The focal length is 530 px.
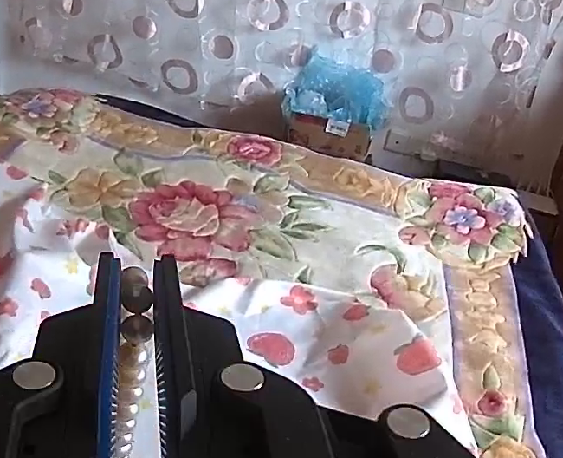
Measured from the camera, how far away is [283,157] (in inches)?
53.50

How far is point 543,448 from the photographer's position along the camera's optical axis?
77.4cm

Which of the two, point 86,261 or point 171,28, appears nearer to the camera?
point 86,261

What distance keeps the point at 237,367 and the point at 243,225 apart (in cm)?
104.6

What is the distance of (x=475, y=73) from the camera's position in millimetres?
1864

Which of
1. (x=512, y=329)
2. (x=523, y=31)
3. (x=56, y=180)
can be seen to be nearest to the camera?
(x=512, y=329)

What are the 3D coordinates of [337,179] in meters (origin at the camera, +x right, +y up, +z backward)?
(0.139, 0.119, -1.316)

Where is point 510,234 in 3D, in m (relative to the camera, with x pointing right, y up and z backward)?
(0.564, -0.033, -1.222)

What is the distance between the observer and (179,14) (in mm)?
1890

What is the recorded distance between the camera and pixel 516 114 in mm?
1924

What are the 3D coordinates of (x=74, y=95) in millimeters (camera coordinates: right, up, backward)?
(-573, 369, -1378)

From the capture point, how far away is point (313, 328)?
910 mm

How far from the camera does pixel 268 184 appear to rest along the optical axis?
1272 mm

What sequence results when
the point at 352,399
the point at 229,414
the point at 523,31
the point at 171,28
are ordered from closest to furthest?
the point at 229,414 < the point at 352,399 < the point at 523,31 < the point at 171,28

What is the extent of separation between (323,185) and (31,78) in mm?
1537

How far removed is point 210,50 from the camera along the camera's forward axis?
1964 millimetres

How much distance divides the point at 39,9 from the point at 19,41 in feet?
0.606

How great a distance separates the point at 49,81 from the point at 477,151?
1.828 metres

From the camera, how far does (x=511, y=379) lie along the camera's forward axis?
888 mm

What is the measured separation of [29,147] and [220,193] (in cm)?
46.0

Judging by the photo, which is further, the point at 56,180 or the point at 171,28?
the point at 171,28

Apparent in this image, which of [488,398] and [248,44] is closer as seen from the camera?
[488,398]

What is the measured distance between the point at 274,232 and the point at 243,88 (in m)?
1.075
